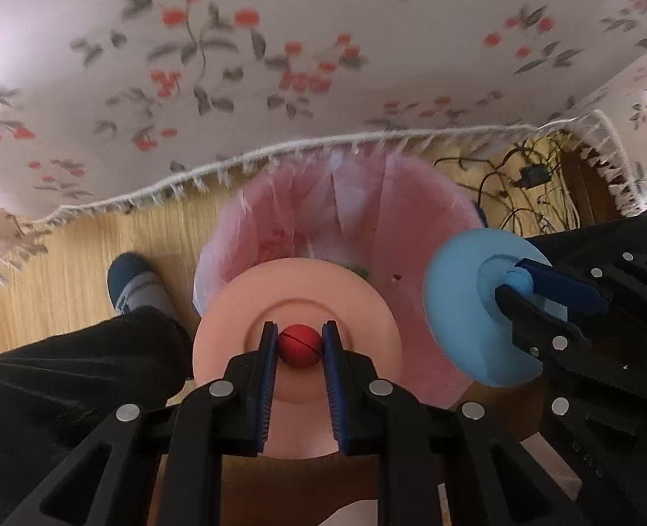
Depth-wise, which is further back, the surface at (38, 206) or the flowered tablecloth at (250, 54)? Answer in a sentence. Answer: In terms of distance to the camera, between the surface at (38, 206) and the flowered tablecloth at (250, 54) the larger belongs to the surface at (38, 206).
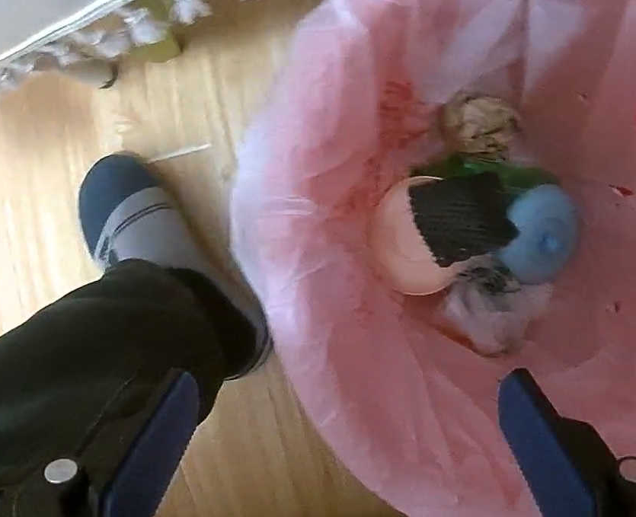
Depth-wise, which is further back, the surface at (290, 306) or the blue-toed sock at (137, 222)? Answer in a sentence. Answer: In terms of distance to the camera, between the surface at (290, 306) and the blue-toed sock at (137, 222) the larger belongs to the blue-toed sock at (137, 222).
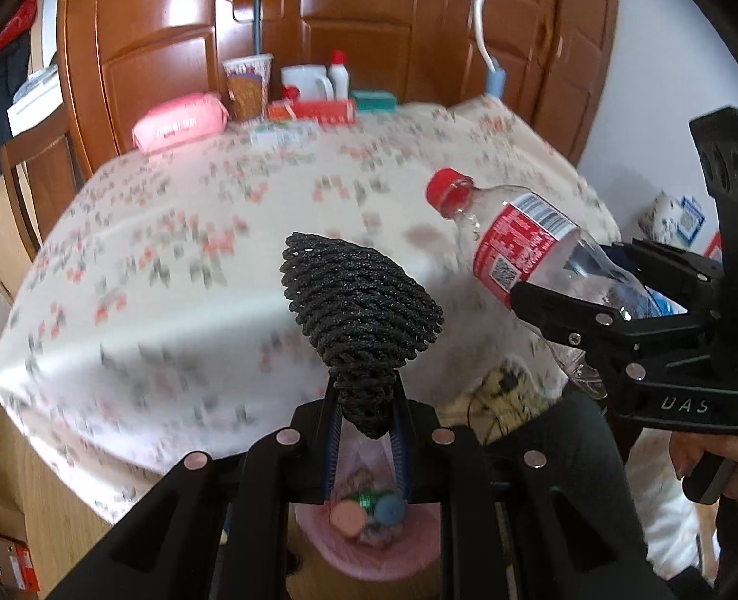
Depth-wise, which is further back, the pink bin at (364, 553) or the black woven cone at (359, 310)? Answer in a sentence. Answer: In terms of distance to the camera, between the pink bin at (364, 553) and the black woven cone at (359, 310) the larger belongs to the pink bin.
